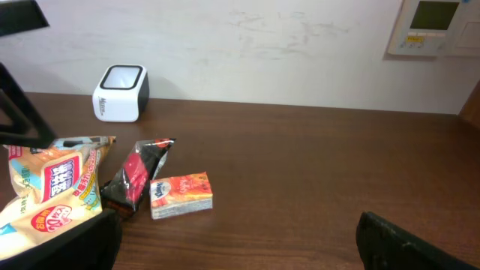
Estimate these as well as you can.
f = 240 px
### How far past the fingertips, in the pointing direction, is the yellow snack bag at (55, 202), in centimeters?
13.6 centimetres

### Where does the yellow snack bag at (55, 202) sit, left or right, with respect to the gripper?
left

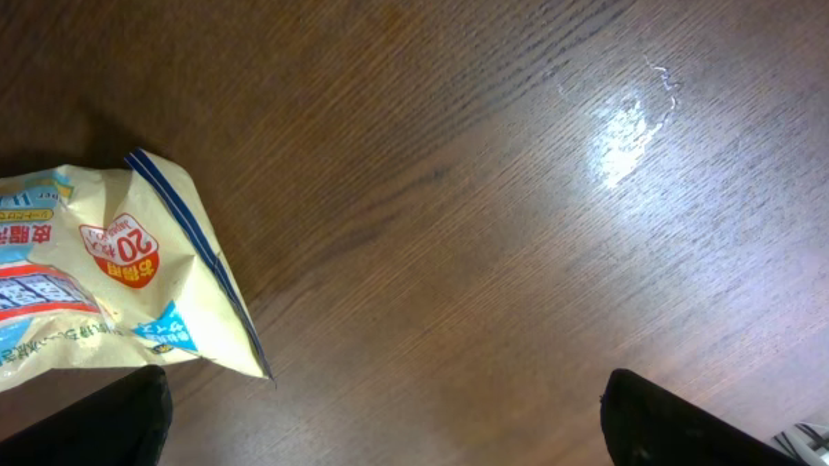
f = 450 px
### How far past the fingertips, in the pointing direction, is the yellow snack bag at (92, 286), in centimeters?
9.1 centimetres

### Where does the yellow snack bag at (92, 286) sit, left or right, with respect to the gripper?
left

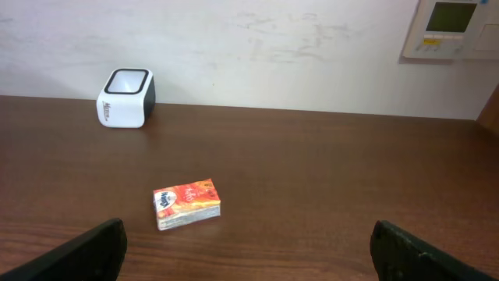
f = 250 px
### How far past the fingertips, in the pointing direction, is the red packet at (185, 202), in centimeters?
16.8 centimetres

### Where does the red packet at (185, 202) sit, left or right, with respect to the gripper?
left

